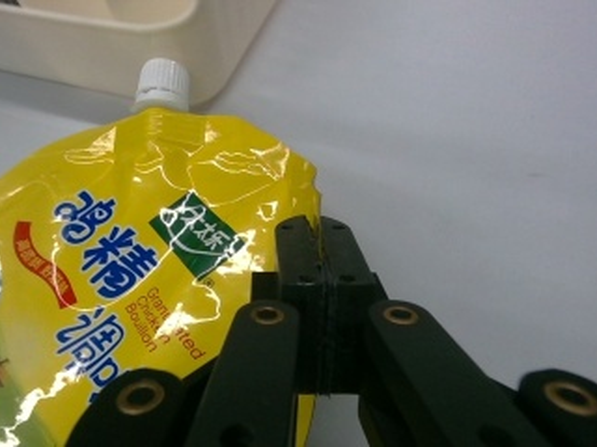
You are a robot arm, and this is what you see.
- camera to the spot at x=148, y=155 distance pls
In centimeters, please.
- ~15.5 cm
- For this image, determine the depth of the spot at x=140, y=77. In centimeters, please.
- ~16.3 cm
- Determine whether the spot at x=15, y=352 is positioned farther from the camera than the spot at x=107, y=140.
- no
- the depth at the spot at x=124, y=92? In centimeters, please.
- ~18.8 cm
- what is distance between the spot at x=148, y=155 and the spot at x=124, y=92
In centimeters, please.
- ~5.4 cm
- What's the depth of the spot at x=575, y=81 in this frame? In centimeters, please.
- ~18.9 cm
